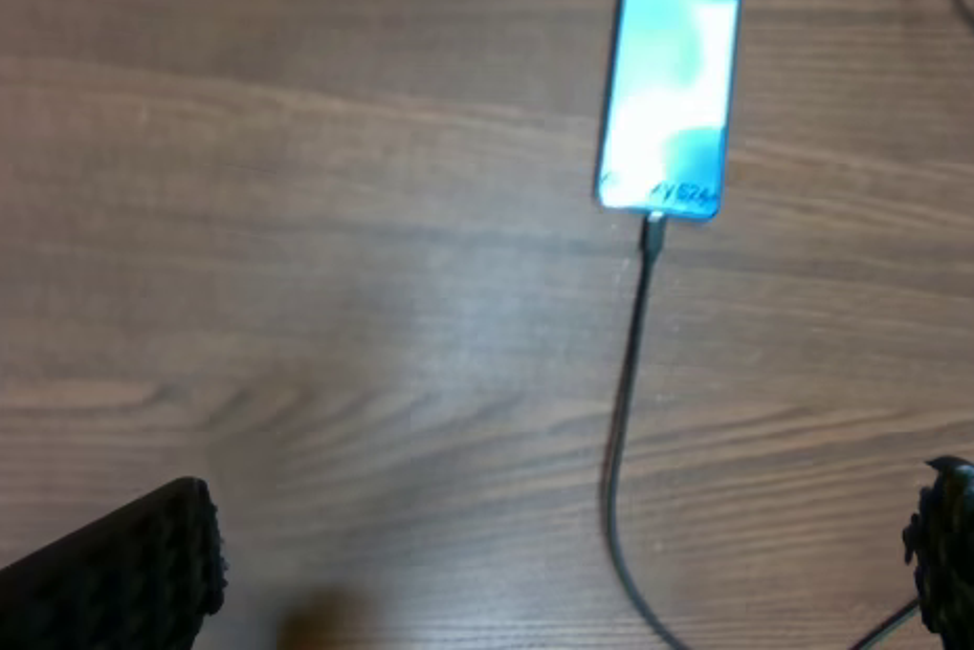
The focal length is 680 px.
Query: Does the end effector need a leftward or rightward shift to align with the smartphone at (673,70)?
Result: Right.
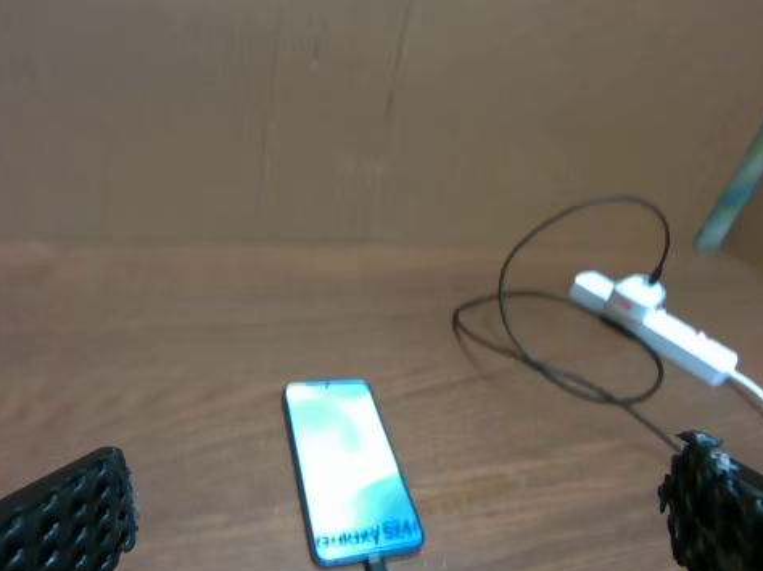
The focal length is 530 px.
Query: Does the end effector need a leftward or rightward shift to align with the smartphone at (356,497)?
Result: Left.
